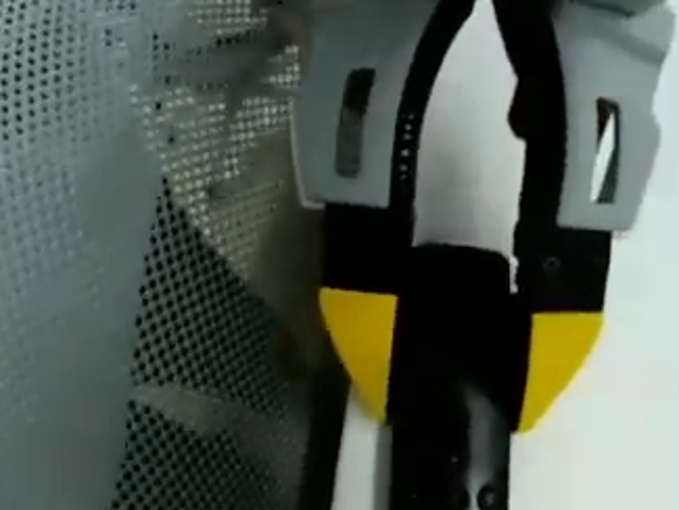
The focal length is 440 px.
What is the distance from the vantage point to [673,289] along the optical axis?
14.2 centimetres

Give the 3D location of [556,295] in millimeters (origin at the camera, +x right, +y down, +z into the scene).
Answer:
(56, 10, 104)

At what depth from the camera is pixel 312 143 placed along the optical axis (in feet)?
0.349

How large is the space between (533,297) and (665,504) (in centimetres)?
9.7

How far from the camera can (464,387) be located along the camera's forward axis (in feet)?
0.414

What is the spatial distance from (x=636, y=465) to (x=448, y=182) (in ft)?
0.437

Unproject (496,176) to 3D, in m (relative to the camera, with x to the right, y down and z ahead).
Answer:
(0.065, -0.035, 0.178)

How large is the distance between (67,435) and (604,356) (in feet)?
0.618

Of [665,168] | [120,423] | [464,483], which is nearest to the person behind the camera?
[464,483]

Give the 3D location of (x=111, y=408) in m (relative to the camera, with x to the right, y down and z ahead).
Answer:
(-0.083, 0.048, 0.135)

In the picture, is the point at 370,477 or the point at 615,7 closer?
the point at 615,7

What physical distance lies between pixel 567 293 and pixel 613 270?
0.067 meters

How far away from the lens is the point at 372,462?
13.2 centimetres

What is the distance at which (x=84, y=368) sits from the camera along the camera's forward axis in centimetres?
13.2

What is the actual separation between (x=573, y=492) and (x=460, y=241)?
0.101 m

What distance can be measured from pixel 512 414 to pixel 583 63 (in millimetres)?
104

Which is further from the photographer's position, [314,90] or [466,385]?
[466,385]

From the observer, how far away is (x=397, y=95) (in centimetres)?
9.7

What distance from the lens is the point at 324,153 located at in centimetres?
10.6

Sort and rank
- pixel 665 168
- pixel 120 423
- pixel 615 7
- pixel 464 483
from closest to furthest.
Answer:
pixel 615 7 → pixel 464 483 → pixel 120 423 → pixel 665 168

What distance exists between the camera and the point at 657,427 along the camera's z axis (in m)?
0.118

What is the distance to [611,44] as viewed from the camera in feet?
0.262
